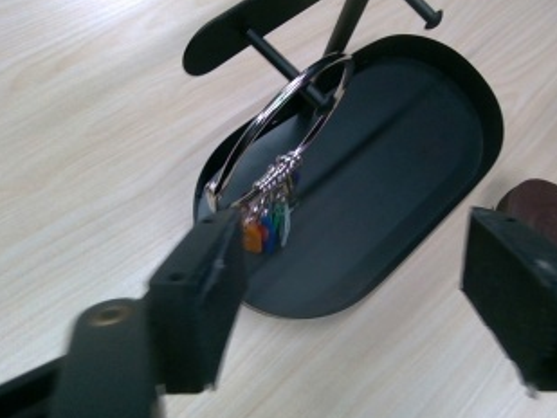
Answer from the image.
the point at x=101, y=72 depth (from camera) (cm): 32.6
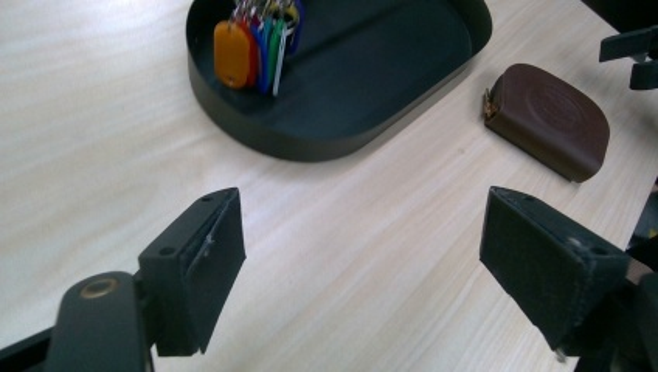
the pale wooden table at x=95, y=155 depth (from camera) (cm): 18.7
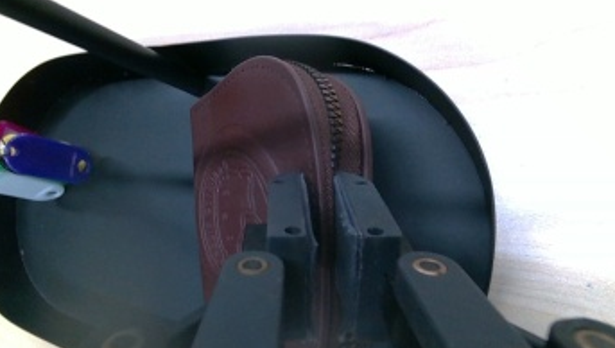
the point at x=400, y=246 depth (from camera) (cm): 8.0
